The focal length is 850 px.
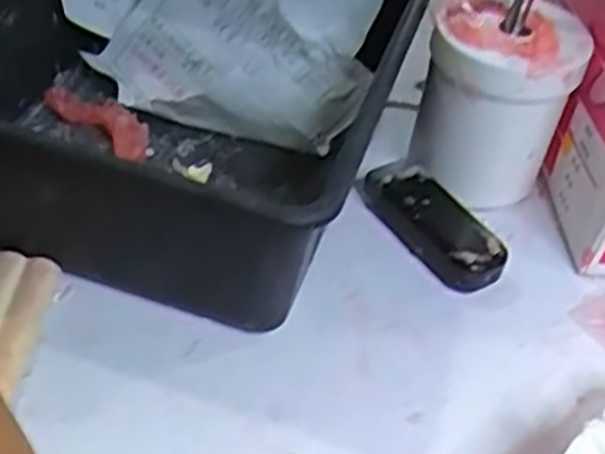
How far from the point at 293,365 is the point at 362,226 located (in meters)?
0.070

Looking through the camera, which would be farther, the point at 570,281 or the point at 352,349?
the point at 570,281

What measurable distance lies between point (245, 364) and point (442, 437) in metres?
0.065

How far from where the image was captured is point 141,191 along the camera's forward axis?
0.807 feet

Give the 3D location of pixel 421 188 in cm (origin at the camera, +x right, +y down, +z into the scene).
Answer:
(4.4, -1.4, 32.1)

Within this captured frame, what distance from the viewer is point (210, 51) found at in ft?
1.179

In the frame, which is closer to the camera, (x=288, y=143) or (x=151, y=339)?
(x=151, y=339)

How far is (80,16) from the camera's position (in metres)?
0.364

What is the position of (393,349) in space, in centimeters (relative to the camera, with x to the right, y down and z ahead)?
(3.0, 4.1, 28.4)

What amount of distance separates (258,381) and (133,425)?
0.135 ft

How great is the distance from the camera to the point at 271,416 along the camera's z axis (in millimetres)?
256

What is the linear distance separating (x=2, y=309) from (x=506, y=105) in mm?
184

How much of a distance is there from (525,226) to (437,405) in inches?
3.94

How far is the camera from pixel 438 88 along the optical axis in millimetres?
320

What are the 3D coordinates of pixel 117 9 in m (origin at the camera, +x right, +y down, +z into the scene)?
(-0.081, -0.094, 0.369)

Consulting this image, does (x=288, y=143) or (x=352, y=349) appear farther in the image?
(x=288, y=143)

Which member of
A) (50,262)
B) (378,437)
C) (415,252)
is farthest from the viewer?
(415,252)

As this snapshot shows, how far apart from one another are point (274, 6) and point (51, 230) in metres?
0.127

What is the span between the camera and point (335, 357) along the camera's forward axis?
0.278 m

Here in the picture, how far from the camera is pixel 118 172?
245 mm

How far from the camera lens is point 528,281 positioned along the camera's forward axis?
0.317 metres

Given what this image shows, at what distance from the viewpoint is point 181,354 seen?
272 mm

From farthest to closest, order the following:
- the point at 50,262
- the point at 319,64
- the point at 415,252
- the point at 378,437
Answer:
the point at 319,64, the point at 415,252, the point at 50,262, the point at 378,437
